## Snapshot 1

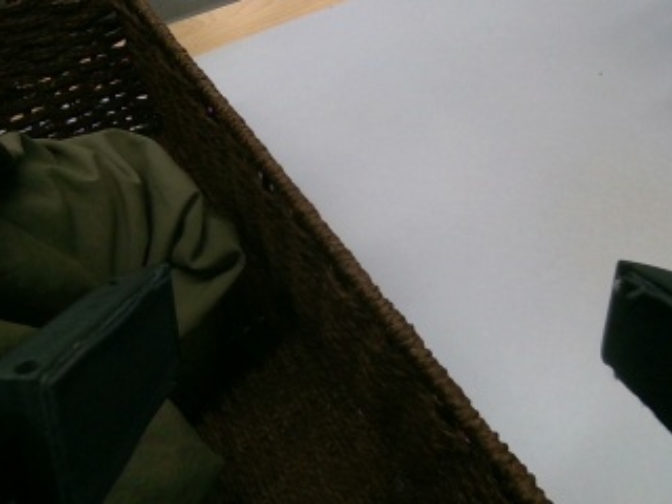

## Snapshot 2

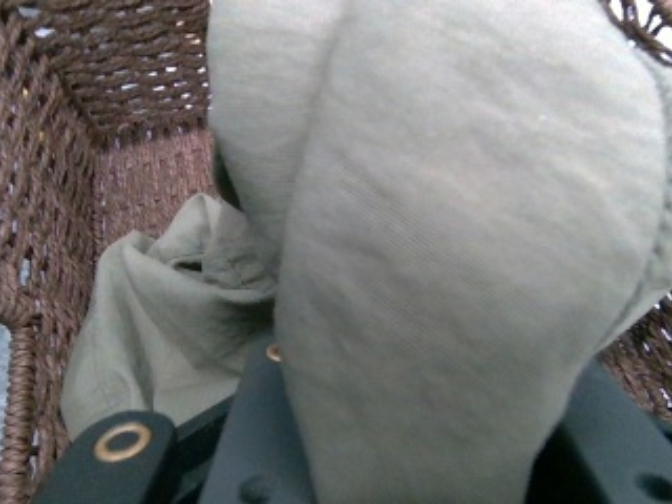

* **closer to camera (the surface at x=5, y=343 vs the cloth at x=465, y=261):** the cloth at x=465, y=261
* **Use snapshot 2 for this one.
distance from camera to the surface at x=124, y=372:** 7 inches
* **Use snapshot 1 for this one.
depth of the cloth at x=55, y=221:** 7 inches
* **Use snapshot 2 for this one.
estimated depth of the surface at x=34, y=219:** 7 inches
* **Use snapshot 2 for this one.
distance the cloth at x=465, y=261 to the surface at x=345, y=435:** 1 inch
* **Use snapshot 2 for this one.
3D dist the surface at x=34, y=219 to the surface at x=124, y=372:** 3 inches
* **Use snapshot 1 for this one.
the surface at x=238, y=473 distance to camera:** 8 inches
